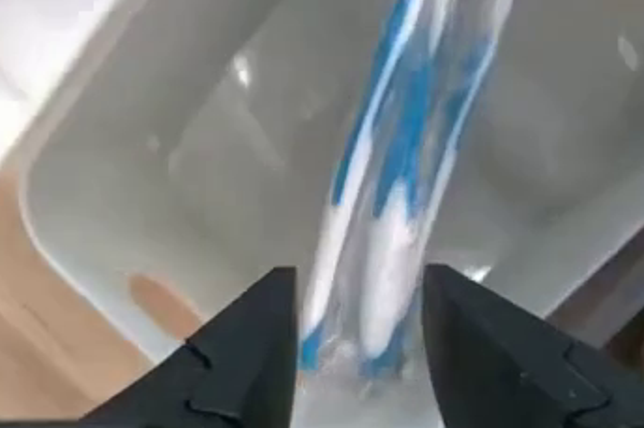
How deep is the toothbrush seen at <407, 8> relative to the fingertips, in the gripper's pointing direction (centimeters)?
6.7 cm

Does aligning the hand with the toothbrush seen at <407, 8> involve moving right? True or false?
true

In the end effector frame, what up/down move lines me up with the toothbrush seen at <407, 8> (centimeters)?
4.5 cm up

